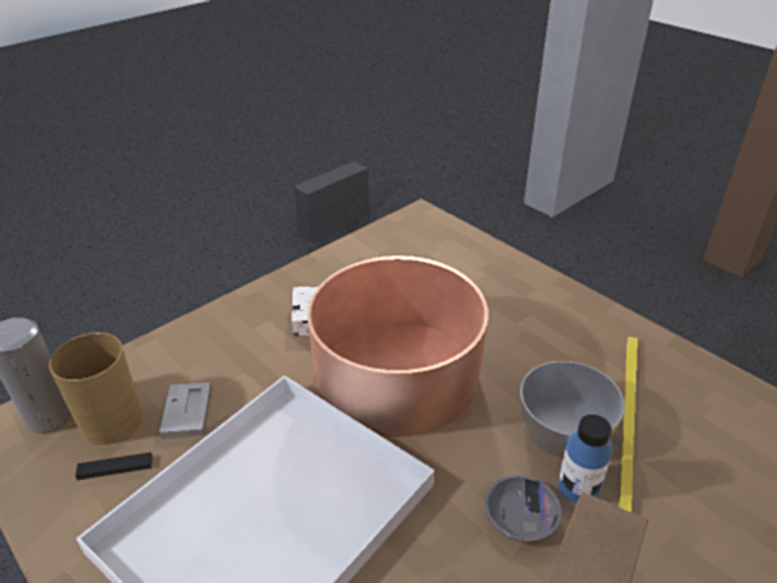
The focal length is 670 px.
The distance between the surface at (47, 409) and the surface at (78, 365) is 2 inches.
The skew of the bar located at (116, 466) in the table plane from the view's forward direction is 79°.
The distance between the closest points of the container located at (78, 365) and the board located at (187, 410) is 1 inch.
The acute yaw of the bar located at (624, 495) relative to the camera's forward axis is 18°.
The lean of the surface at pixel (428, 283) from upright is 1°.
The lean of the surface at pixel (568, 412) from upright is 90°.
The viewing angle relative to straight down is 52°.
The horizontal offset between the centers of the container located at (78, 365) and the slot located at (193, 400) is 4 inches.
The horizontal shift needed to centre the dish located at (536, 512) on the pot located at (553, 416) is 5 inches.
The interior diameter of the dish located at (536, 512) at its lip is 3 inches.
